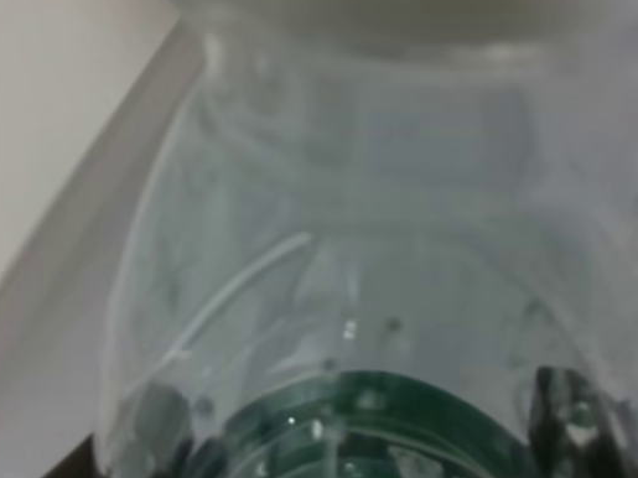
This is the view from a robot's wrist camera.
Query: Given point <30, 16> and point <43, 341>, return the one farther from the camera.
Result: point <43, 341>
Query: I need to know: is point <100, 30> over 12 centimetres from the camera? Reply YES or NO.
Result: YES
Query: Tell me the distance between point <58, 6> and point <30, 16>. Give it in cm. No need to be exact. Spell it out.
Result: one centimetre
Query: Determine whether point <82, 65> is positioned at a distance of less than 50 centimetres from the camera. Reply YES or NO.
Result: YES
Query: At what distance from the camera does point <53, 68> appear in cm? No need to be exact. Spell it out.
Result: twenty-four centimetres
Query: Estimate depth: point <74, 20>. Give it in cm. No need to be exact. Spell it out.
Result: twenty-four centimetres
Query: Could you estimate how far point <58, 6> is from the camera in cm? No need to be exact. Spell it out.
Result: twenty-three centimetres
